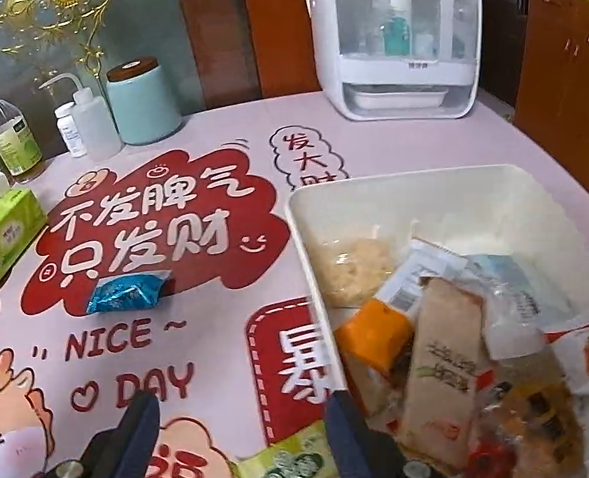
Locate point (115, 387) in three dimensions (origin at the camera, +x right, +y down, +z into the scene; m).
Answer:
(-0.149, 0.121, 0.267)

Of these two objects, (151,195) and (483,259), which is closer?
(483,259)

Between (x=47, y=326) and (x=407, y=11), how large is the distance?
25.21 inches

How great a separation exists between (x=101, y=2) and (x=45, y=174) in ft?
1.11

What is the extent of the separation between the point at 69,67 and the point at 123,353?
0.58m

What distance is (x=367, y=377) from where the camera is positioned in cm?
25.0

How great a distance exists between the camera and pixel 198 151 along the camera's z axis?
0.54 m

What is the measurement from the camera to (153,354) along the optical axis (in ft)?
0.95

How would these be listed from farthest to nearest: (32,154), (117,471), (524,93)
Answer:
(524,93) > (32,154) > (117,471)

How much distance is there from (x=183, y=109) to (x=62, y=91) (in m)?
0.25

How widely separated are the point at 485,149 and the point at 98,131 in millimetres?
615

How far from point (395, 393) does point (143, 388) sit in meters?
0.20

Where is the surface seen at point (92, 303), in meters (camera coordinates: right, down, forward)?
(-0.195, 0.058, 0.319)

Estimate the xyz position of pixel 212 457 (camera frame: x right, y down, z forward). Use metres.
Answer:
(-0.055, 0.153, 0.225)

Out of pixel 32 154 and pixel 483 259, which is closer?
pixel 483 259

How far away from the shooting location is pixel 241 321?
0.31 meters

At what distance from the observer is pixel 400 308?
0.806ft

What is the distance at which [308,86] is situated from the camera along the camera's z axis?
0.69m

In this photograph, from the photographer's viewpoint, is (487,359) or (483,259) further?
(483,259)

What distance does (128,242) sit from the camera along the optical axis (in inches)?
15.77

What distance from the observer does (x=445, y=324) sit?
231 millimetres

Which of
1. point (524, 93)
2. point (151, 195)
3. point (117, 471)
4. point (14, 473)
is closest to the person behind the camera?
point (117, 471)

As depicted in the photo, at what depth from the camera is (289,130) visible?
566mm
